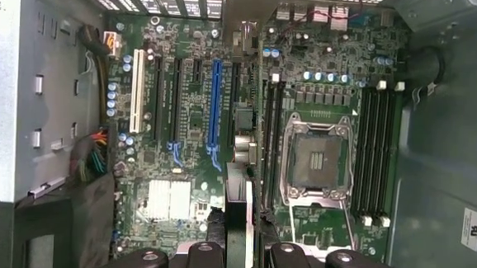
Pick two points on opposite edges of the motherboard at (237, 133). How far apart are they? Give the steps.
Physical size ≈ 30.3 cm
Endpoints: (119, 133), (396, 135)
Size in pixels = √((396 − 119)² + (135 − 133)²) = 277 px
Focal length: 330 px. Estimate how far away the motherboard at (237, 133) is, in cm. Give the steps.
Depth = focal length × physical size ÷ size in pixels = 330 × 30.3 ÷ 277 = 36.1 cm
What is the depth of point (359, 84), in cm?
35.0
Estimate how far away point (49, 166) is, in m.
0.248
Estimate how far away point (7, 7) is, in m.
0.197
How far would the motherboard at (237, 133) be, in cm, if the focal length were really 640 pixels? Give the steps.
Depth = focal length × physical size ÷ size in pixels = 640 × 30.3 ÷ 277 = 70.0 cm
